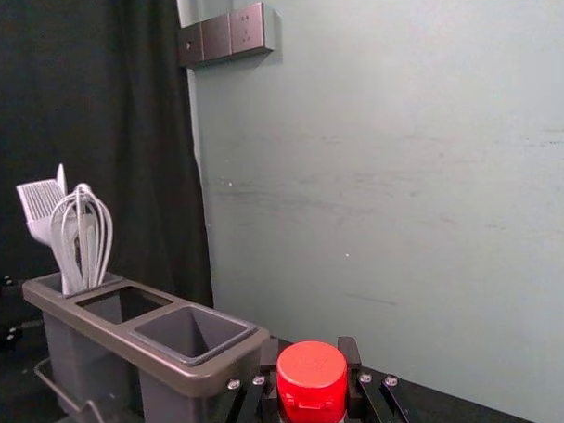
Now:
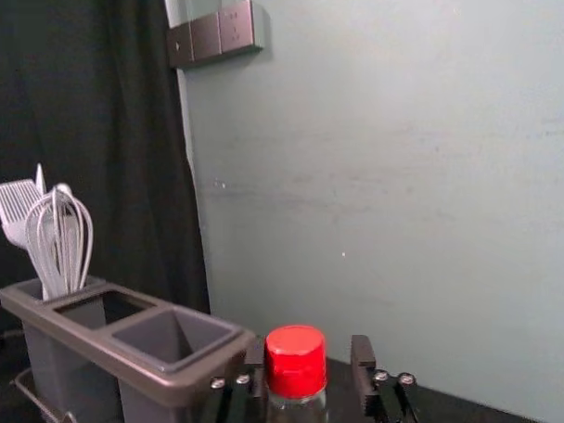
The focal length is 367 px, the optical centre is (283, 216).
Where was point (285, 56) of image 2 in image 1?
[294, 59]
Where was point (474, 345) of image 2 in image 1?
[473, 348]
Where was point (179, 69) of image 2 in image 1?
[189, 68]
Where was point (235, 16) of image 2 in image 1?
[246, 18]
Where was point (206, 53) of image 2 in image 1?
[216, 53]
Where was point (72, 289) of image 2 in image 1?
[91, 284]
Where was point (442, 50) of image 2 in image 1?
[449, 58]
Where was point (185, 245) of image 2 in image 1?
[190, 242]
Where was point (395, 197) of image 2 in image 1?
[399, 200]
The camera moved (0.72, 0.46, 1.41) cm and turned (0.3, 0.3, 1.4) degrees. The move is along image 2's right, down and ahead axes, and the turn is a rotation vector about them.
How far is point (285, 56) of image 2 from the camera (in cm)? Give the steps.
Match in image 1: (294, 59)
Lens distortion: small
Corrected for the turn = (294, 59) rotated by (-0.3, -0.3, -1.4) degrees = (288, 61)
Shift in y = 61 - 56 = 5 px, too small to triangulate
Depth ~ 75.2 cm
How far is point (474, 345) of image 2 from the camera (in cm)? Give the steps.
Match in image 1: (473, 348)
Lens distortion: small
Corrected for the turn = (473, 348) rotated by (-0.3, -0.3, -1.4) degrees = (474, 345)
Shift in x = 474 - 474 = 0 px, too small to triangulate
Depth ~ 65.6 cm
